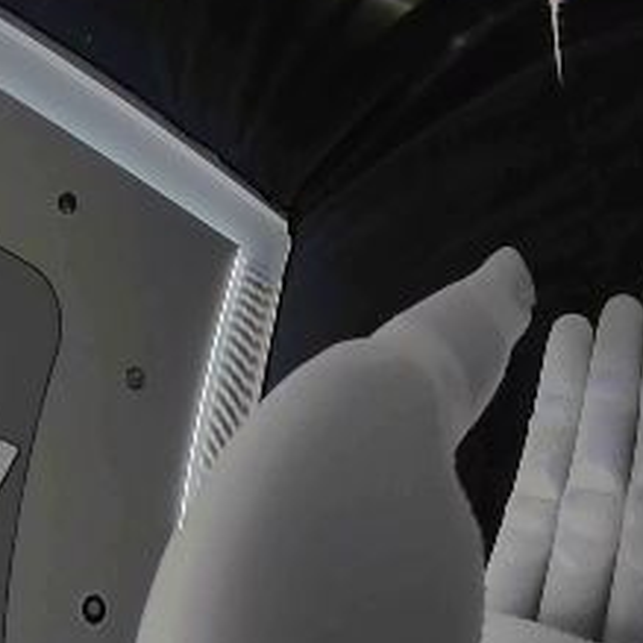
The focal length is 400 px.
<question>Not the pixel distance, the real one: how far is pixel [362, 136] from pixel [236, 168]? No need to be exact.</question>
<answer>0.6m</answer>
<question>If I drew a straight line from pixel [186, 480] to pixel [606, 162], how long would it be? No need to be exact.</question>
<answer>1.4m</answer>
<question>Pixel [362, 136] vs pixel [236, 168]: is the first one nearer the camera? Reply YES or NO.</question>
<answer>YES</answer>
